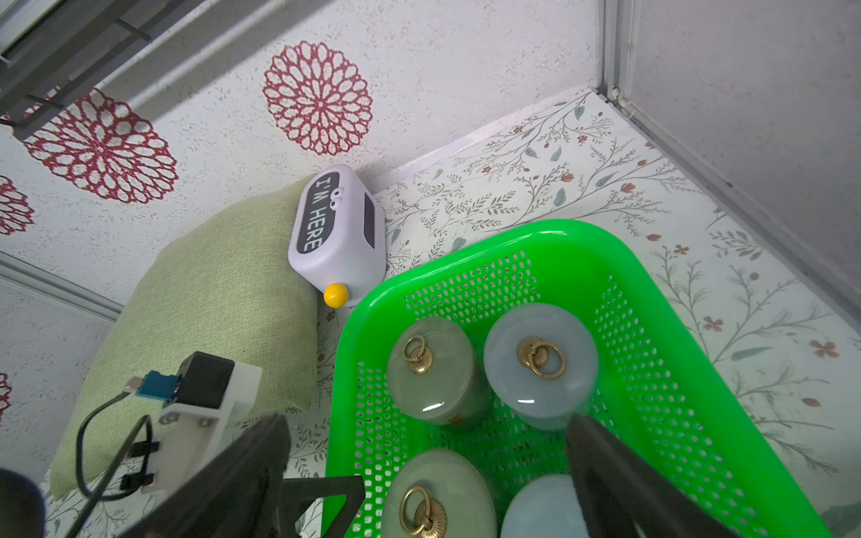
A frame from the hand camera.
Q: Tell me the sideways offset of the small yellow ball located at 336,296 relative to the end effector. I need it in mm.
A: Left by 119 millimeters
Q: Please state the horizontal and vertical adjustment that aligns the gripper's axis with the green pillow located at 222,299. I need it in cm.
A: Left by 26.4 centimeters, down by 12.2 centimeters
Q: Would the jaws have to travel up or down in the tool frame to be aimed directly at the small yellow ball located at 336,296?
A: Down
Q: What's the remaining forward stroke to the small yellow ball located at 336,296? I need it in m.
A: 0.265 meters
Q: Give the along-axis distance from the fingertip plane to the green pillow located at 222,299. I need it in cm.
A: 26.0 centimeters
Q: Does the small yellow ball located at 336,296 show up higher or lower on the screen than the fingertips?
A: Higher
